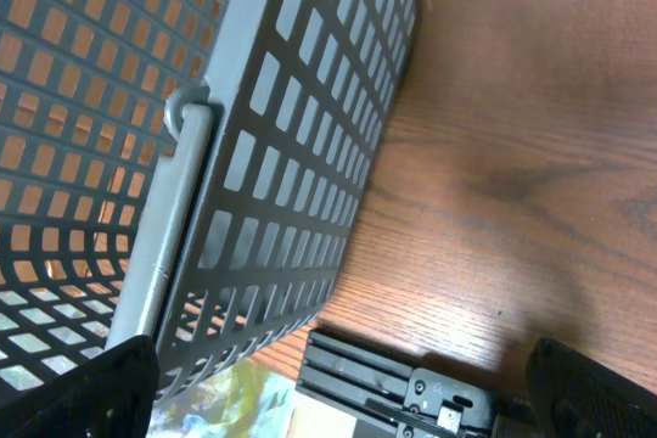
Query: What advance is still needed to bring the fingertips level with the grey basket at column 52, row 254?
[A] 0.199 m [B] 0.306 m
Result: A
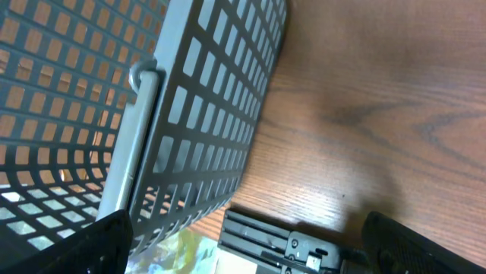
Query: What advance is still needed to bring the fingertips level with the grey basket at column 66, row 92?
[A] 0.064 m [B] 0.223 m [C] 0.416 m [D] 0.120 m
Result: B
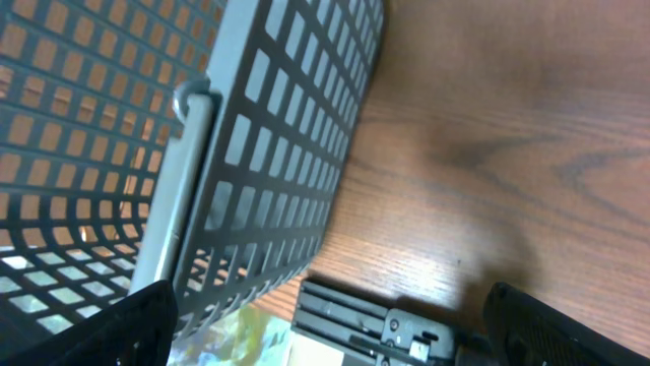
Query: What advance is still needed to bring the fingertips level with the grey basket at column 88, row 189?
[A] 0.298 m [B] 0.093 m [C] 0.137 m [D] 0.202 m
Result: D
